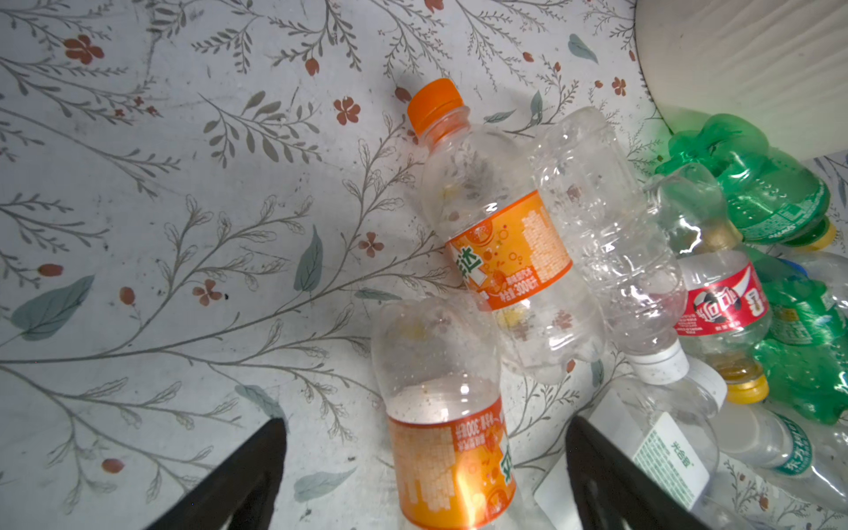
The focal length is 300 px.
If one person said the orange-label bottle near (510, 256) is left of the green bottle near (775, 223) and another said the green bottle near (775, 223) is left of the orange-label bottle near (510, 256), which claim would be right, the first claim or the second claim?
Answer: the first claim
Viewed upside down, would the orange cap near (437, 98) look higher in the photo than the green bottle near (775, 223)?
Answer: no
If the green bottle near (775, 223) and the orange cap near (437, 98) traded places, would the orange cap near (437, 98) end up to the right or left of the green bottle near (775, 223)?
Answer: right
For the green bottle near (775, 223) and the orange-label bottle near (510, 256) to be equally far from the camera by moving only the green bottle near (775, 223), should the green bottle near (775, 223) go toward the camera or away from the camera?
Answer: toward the camera
